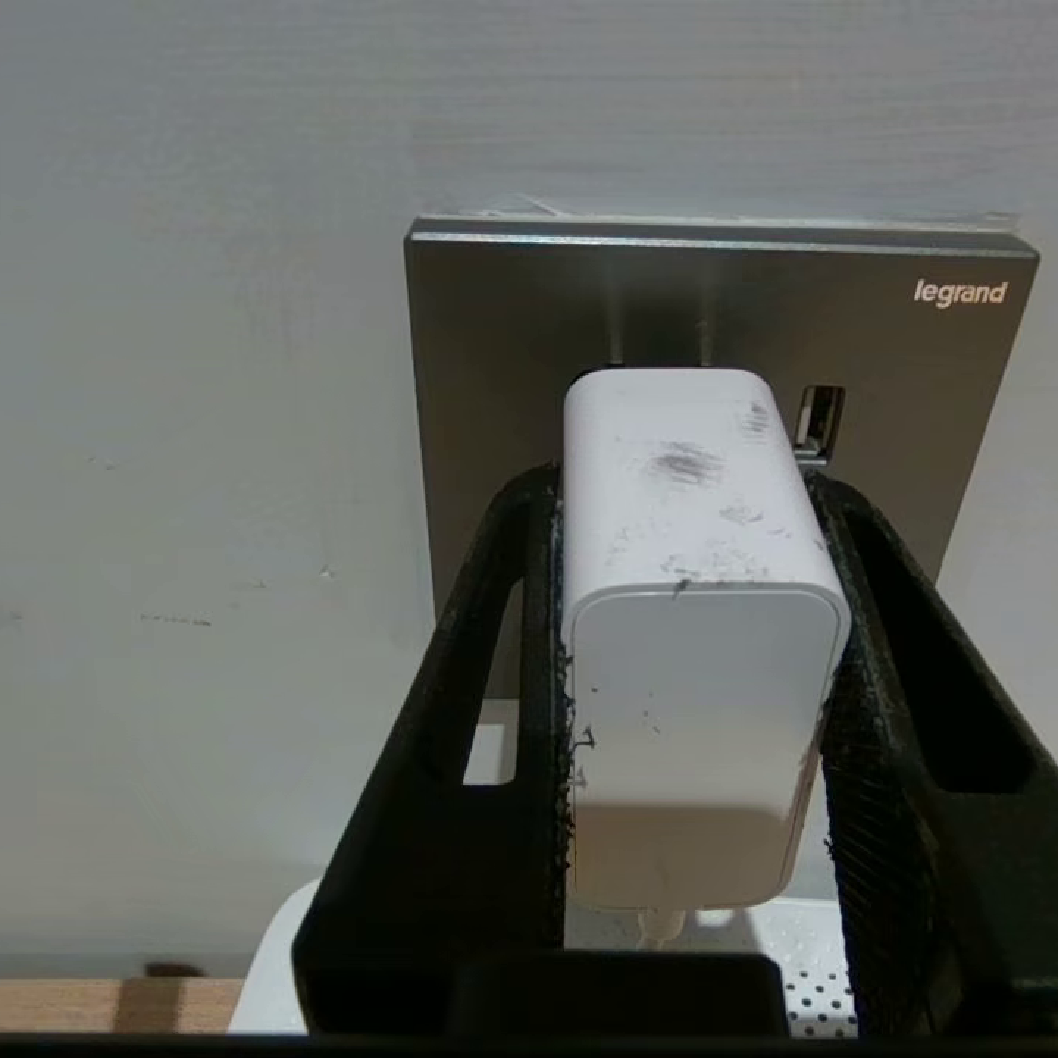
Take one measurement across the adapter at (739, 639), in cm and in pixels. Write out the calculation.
True size ≈ 2.9 cm
Opposite edges: (563, 639), (847, 639)
Size in the image = 847 - 563 = 284 px
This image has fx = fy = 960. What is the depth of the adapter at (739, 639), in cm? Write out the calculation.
Depth = focal length * true size / size in the image = 960 * 2.9 / 284 = 9.8 cm
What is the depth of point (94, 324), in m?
0.138
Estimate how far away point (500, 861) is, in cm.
7.5
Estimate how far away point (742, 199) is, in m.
0.129
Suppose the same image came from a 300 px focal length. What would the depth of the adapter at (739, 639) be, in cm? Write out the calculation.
Depth = focal length * true size / size in the image = 300 * 2.9 / 284 = 3.1 cm
